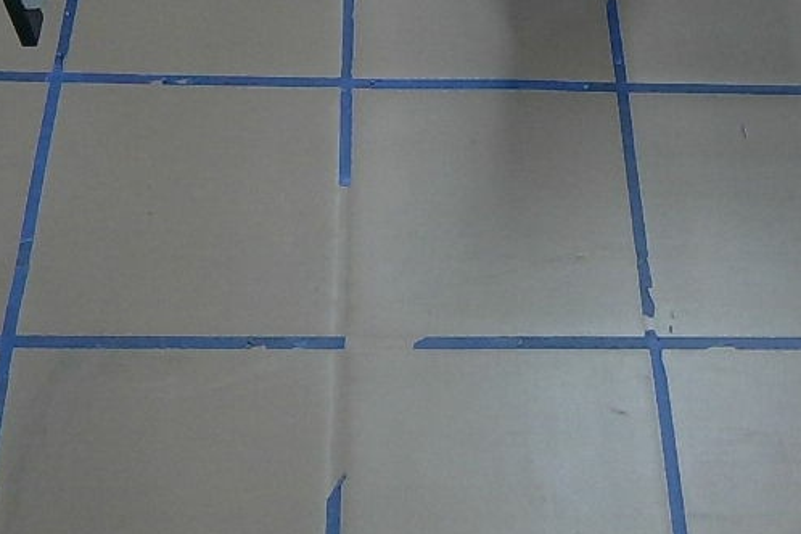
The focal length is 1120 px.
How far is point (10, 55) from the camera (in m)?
0.97
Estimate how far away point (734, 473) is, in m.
0.82
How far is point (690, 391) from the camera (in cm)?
84.8
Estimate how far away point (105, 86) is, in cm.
95.8
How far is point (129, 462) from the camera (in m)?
0.80
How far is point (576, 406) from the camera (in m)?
0.84
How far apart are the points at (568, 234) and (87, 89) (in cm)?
42.4
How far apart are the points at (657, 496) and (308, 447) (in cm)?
25.4
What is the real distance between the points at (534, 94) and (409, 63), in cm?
11.3
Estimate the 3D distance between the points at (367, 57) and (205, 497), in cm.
39.8
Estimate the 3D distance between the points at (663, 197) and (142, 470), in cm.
46.2
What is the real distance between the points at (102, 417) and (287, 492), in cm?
15.0
